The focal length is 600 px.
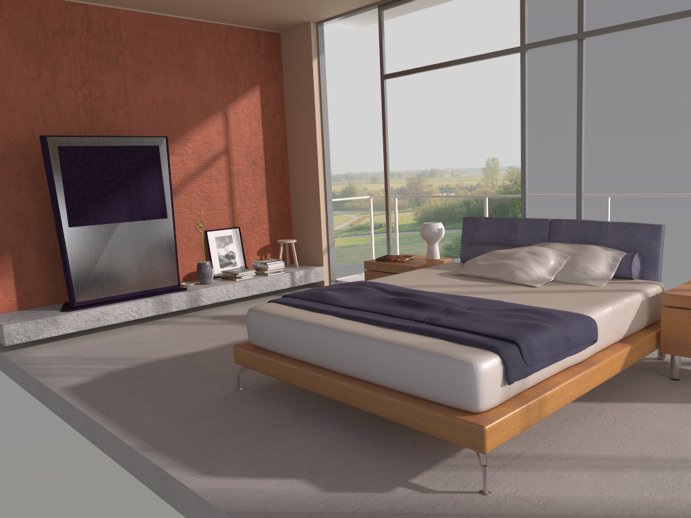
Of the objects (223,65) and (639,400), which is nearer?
(639,400)

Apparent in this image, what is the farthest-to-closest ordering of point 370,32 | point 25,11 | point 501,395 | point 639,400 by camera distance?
point 370,32
point 25,11
point 639,400
point 501,395

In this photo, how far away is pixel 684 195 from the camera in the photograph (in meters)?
5.10

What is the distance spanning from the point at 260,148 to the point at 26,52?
267 cm

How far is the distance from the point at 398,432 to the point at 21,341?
3580mm

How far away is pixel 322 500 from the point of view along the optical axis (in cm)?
259

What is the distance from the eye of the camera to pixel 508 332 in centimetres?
290

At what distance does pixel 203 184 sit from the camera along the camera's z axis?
6.81 m

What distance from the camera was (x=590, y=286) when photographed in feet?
13.2

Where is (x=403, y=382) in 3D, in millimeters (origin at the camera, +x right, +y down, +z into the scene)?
(283, 598, 2905)

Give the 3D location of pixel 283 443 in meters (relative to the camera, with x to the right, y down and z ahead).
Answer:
(-0.33, 0.98, 3.16)

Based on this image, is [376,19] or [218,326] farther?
[376,19]

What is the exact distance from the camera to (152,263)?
19.6 feet

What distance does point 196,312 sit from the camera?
6.38 metres

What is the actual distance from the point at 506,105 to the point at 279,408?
22.6 metres

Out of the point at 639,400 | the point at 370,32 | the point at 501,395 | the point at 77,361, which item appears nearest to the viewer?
the point at 501,395

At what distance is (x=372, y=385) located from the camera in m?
3.09

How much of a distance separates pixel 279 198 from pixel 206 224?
1.08 metres

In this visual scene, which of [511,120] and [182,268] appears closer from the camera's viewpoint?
[182,268]

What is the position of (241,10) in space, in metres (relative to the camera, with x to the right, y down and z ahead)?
(-1.11, -2.64, 6.36)

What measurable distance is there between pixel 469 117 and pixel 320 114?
18087 mm

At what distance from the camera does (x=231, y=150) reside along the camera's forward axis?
7031 millimetres

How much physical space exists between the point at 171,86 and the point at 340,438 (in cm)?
470
